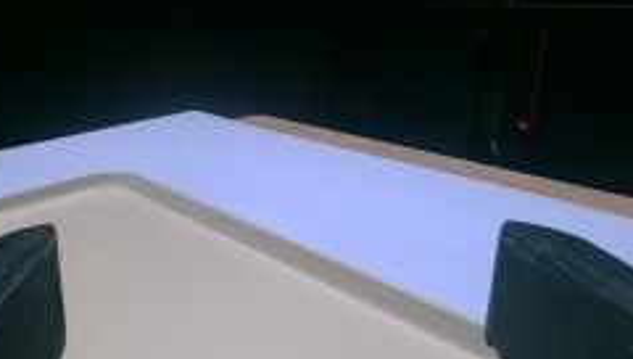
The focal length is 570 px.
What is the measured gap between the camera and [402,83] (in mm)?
1636

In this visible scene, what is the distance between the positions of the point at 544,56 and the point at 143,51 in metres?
1.396

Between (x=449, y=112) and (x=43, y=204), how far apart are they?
53.97 inches

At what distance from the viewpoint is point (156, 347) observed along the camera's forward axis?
24.5 cm

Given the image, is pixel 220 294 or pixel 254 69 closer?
pixel 220 294

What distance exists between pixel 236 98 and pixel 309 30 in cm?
30.2

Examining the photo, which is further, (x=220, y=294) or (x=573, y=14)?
(x=573, y=14)

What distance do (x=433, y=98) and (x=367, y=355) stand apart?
1447mm

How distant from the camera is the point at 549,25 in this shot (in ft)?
3.720

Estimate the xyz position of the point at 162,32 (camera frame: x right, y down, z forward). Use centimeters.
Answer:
(-31.8, -30.1, 116.1)

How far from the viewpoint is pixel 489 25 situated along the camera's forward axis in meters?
1.206

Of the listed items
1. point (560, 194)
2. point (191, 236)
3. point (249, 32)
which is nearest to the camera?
point (191, 236)

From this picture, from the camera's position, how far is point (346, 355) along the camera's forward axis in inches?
9.71

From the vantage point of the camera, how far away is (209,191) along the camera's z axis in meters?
0.437

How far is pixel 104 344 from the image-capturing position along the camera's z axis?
24.4cm

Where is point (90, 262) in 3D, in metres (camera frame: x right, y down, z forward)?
(-0.132, 0.048, 0.318)

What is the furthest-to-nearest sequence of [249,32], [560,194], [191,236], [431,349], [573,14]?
[249,32], [573,14], [560,194], [191,236], [431,349]

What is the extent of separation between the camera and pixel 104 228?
14.34 inches

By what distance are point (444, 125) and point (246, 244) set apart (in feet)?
4.526

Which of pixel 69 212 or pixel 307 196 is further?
pixel 307 196

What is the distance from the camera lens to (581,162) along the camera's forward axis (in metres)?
1.837

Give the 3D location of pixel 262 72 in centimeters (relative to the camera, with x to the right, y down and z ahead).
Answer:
(-13.9, -26.4, 143.9)

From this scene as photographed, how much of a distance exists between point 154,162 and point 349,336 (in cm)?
31.1
